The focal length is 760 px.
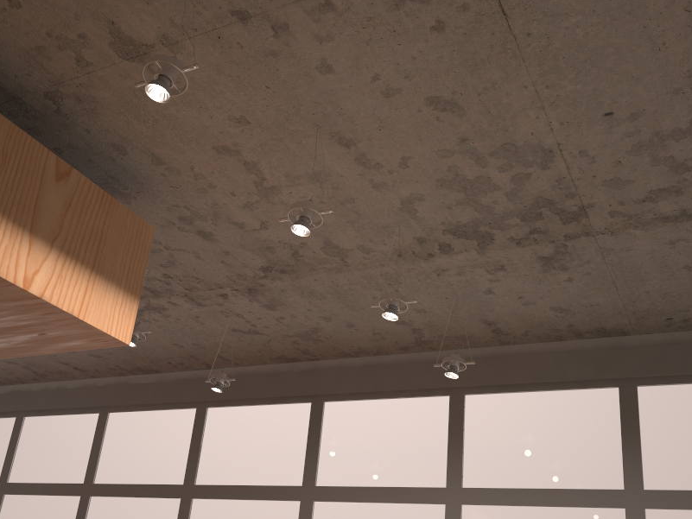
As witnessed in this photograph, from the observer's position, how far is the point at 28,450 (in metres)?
6.42

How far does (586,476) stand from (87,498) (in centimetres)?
380

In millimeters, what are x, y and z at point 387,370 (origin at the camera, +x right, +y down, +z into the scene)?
(279, 748, 5137)

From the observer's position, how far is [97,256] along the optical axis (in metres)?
3.10

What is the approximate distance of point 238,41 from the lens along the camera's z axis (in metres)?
2.63

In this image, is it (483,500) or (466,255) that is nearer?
(466,255)

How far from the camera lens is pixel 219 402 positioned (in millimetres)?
5697

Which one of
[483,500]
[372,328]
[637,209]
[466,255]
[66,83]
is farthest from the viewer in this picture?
[372,328]

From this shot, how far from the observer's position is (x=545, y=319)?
4.47 m

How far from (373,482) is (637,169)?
2.69m

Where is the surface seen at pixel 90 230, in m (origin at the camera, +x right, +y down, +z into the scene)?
(-1.05, -0.12, 3.09)

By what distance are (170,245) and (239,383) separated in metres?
1.89

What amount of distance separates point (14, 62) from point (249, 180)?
3.48 ft

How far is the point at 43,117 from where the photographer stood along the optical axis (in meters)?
3.11

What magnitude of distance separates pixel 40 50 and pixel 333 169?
1.23 metres

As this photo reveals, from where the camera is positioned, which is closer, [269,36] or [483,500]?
[269,36]

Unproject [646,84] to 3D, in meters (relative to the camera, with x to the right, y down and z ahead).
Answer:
(1.01, -0.59, 2.66)

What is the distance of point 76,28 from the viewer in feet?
8.66

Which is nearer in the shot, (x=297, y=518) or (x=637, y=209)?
(x=637, y=209)

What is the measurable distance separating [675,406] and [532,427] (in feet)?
2.59

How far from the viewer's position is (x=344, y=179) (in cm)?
334

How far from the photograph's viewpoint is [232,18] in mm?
2542

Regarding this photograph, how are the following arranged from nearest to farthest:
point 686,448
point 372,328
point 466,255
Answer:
point 466,255 → point 686,448 → point 372,328
